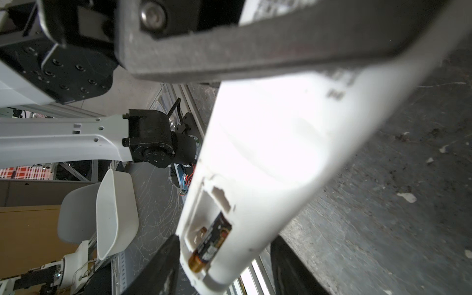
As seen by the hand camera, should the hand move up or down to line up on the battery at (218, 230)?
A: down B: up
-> B
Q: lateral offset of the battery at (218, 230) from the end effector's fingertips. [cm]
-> Left: 0.2 centimeters
